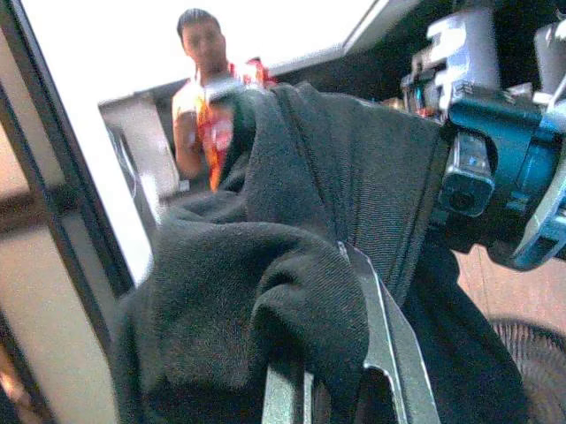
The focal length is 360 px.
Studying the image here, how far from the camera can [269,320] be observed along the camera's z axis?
0.07 metres

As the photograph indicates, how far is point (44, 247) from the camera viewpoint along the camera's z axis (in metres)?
0.87

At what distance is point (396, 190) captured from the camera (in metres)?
0.12

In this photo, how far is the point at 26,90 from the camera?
2.951 feet

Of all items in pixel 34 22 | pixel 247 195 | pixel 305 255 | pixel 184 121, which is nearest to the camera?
pixel 305 255

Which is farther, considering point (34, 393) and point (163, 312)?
point (34, 393)

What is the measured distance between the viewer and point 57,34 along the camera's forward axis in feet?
3.32

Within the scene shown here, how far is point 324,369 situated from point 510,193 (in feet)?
0.33

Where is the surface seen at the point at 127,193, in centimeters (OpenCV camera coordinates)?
(-50.9, -5.6, 115.7)

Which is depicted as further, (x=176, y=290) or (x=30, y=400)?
(x=30, y=400)

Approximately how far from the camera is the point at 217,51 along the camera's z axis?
1261 mm

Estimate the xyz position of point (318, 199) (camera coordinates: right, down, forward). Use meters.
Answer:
(0.010, -0.004, 0.108)

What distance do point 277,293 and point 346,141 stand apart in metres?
0.07

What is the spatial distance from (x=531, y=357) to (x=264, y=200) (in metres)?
0.65

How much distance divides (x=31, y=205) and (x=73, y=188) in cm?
11.8

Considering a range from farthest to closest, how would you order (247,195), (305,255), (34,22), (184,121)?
(184,121)
(34,22)
(247,195)
(305,255)

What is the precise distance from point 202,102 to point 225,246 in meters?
1.31

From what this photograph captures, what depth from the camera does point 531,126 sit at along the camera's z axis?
0.12 metres

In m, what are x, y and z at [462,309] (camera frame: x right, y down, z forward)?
(0.061, 0.034, 0.126)

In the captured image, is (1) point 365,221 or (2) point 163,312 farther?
(1) point 365,221

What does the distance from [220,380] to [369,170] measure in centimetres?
8.2

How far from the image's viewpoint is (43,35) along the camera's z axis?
947 mm

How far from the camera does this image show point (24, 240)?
870mm
